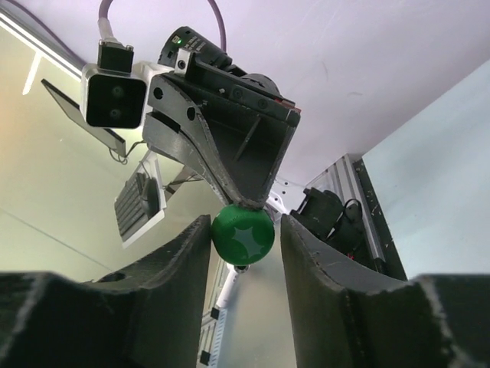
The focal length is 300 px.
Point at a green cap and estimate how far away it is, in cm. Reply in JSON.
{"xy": [242, 231], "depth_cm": 13.9}
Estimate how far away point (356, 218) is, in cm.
61.6
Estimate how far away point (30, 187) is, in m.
1.023
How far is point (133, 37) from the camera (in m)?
0.705
